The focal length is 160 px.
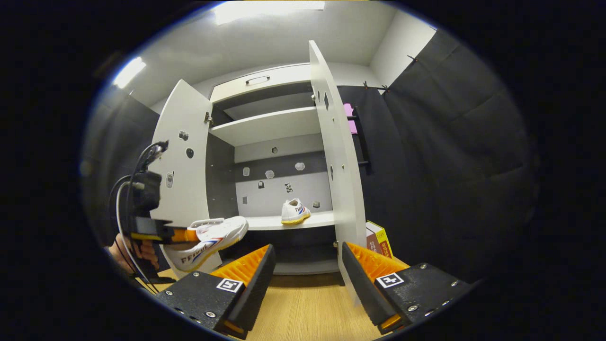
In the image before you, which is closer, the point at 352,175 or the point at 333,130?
the point at 352,175

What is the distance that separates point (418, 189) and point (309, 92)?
3.033 ft

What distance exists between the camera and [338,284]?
0.435m

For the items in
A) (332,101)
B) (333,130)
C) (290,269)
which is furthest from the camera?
(290,269)

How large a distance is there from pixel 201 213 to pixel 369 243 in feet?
2.083

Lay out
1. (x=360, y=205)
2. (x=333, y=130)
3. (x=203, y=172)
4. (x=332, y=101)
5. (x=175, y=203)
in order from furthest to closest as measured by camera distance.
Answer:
1. (x=203, y=172)
2. (x=175, y=203)
3. (x=333, y=130)
4. (x=332, y=101)
5. (x=360, y=205)

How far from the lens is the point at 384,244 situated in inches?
18.29

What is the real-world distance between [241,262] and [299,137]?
0.789 metres

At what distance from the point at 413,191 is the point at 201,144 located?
4.010 ft

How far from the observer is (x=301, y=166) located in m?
0.798

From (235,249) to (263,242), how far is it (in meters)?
0.164

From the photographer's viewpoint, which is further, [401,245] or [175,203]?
[401,245]

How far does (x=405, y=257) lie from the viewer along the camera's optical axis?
2.389ft

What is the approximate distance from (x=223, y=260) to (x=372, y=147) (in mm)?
1110

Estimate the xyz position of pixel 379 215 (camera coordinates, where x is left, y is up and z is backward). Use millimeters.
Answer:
(-479, -295, -839)

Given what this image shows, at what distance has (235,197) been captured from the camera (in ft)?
2.546

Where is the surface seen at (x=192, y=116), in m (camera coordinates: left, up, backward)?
(0.428, 0.254, -0.428)

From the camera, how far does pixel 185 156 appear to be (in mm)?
407

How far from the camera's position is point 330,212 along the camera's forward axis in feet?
2.079

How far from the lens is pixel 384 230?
0.476 meters

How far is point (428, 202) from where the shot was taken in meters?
0.684

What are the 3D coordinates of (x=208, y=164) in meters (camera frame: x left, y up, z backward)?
(0.410, 0.046, -0.560)

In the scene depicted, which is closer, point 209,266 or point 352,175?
point 352,175
